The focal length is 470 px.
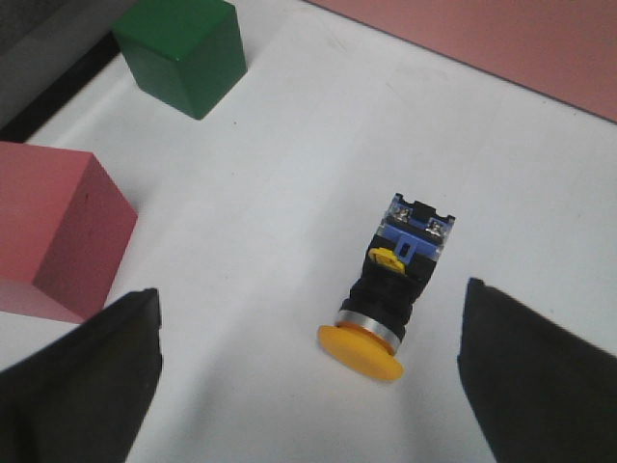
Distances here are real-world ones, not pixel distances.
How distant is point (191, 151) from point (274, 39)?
4.00 inches

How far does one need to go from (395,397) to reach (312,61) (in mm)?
207

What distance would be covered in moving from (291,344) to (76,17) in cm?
21.7

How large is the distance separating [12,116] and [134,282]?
0.409ft

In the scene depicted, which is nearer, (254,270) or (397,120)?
(254,270)

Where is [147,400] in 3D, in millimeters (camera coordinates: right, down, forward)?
(-34, 40, 101)

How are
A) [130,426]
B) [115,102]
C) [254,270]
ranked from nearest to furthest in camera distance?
[130,426], [254,270], [115,102]

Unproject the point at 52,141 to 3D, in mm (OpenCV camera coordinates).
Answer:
(-151, -40, 281)

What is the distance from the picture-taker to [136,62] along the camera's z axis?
10.61 inches

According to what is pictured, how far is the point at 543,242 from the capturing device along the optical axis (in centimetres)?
24.3

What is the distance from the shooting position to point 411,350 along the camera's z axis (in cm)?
22.1

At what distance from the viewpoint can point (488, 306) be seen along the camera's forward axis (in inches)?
3.92

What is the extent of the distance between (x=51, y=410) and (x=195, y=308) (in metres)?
0.167

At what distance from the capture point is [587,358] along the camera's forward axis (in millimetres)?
75

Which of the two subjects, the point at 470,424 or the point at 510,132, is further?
the point at 510,132

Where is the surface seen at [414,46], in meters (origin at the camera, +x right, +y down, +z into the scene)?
(0.068, -0.107, 0.310)

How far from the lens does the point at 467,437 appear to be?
203 millimetres

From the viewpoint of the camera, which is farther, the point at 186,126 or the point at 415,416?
the point at 186,126

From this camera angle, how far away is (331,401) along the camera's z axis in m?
0.211

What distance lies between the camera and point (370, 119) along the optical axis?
28.4 cm

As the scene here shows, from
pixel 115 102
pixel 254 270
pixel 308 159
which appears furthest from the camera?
pixel 115 102

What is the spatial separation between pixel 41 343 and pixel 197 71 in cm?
15.7

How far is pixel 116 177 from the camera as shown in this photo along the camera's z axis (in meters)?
0.268
